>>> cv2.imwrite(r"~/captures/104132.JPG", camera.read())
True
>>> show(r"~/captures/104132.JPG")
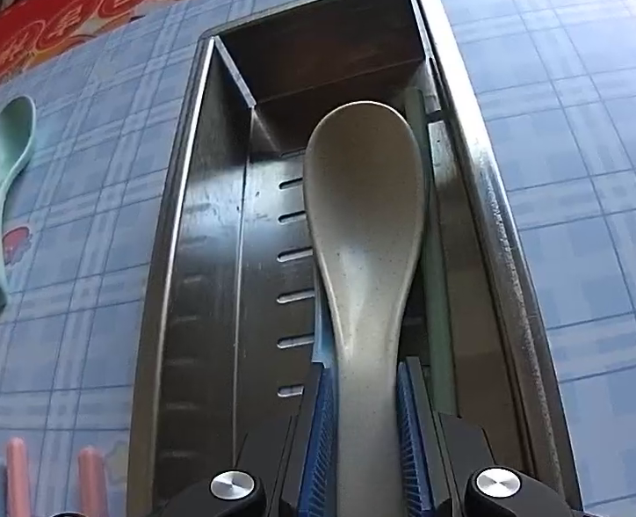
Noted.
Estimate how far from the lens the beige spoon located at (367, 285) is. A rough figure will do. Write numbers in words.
five inches

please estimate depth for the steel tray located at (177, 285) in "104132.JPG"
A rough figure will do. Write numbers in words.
six inches

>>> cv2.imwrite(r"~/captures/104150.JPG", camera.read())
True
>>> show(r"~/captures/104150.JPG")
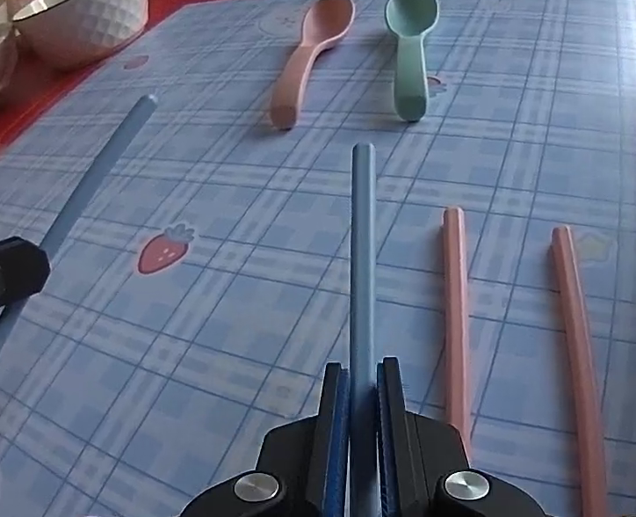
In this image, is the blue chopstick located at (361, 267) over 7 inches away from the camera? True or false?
false

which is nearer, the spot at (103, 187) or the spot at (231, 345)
the spot at (231, 345)

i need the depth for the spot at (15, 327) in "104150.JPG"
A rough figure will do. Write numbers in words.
nine inches

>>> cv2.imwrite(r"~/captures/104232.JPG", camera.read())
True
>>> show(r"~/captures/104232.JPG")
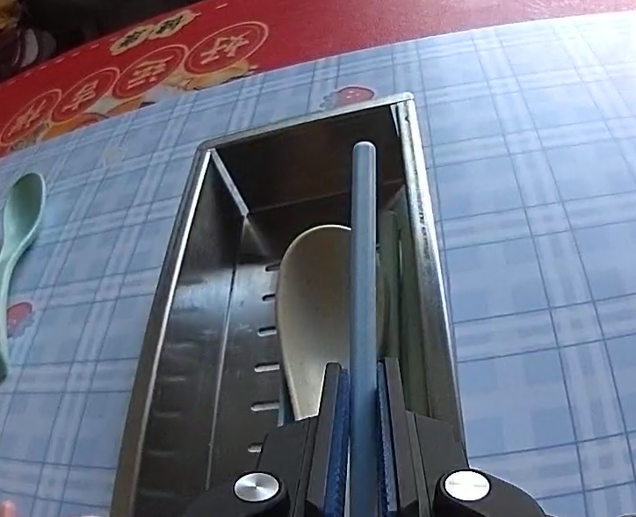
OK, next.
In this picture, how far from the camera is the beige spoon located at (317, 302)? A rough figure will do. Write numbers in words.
seven inches

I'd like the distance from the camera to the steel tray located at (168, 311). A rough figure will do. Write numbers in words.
seven inches

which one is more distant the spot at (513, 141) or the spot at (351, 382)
the spot at (513, 141)

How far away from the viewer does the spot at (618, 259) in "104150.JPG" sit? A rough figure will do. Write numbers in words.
seven inches

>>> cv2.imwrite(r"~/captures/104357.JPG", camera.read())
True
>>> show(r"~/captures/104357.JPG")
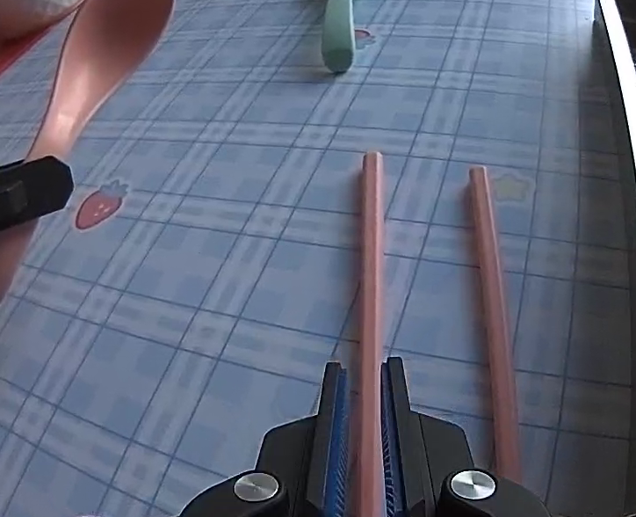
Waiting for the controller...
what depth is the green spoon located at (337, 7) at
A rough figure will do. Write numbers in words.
eleven inches

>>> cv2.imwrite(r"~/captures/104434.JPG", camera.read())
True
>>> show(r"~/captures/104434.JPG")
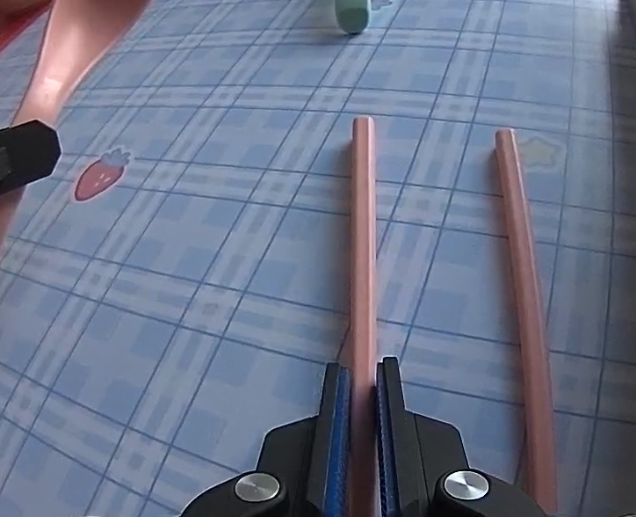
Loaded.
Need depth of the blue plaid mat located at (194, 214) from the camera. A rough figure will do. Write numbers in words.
seven inches

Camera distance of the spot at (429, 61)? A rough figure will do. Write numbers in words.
eight inches

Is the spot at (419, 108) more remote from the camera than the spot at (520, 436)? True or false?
true

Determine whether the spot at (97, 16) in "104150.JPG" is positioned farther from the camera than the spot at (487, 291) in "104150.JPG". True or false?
true

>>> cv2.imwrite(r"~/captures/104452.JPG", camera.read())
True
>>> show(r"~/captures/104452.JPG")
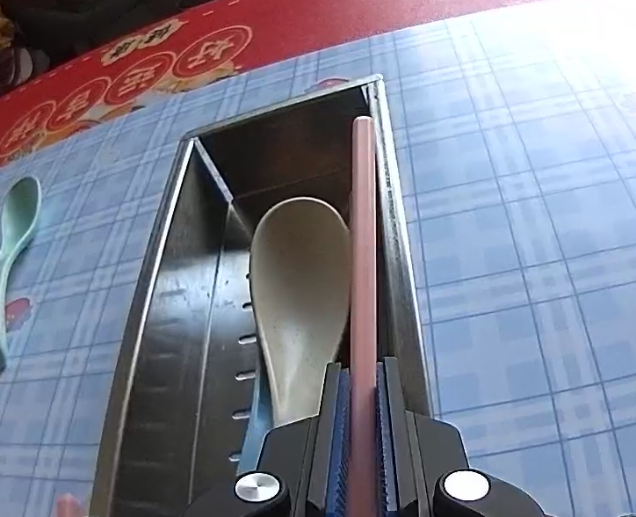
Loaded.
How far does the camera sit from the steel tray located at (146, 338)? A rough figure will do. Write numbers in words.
seven inches

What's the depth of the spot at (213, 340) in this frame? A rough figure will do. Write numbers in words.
eight inches

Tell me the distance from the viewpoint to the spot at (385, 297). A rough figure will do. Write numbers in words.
six inches

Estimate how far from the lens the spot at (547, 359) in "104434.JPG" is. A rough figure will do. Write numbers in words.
five inches

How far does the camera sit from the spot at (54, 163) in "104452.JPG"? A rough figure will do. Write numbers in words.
fifteen inches

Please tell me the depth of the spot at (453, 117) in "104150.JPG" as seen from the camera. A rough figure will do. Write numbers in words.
ten inches

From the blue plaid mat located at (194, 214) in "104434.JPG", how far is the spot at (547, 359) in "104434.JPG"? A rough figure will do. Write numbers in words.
five inches

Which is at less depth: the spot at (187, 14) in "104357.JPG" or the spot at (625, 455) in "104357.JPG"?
the spot at (625, 455) in "104357.JPG"

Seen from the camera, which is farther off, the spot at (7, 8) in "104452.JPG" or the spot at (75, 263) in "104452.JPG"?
the spot at (7, 8) in "104452.JPG"

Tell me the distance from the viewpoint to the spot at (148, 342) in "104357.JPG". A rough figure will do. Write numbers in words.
seven inches

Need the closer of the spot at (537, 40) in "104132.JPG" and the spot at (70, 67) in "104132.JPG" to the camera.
the spot at (537, 40) in "104132.JPG"

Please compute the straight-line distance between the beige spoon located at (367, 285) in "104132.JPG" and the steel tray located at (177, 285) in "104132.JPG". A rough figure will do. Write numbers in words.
two inches

